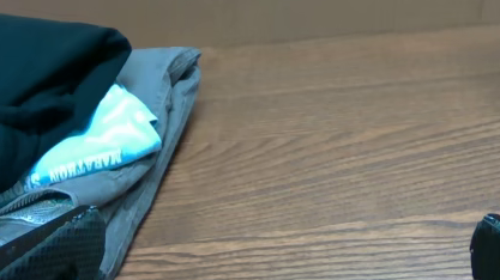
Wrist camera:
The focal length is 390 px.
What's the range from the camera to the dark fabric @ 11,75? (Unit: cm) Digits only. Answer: 28.2
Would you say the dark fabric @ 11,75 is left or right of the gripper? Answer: left
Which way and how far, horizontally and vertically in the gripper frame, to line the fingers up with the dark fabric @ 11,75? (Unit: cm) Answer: 20.6 left, then 4.2 down
